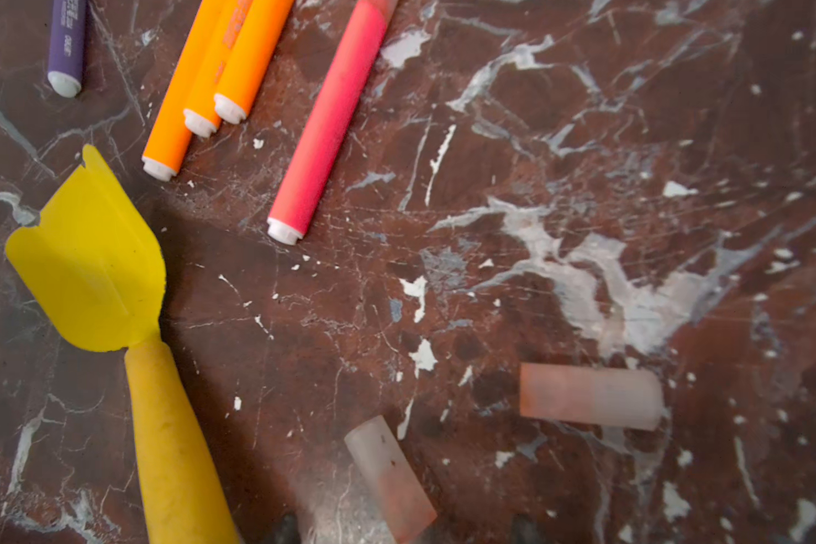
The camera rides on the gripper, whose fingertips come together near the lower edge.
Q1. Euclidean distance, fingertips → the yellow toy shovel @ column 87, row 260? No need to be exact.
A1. About 20 cm straight-line.

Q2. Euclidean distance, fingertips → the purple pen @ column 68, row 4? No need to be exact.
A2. About 35 cm straight-line.

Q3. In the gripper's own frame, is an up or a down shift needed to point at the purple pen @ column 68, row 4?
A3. It's up.

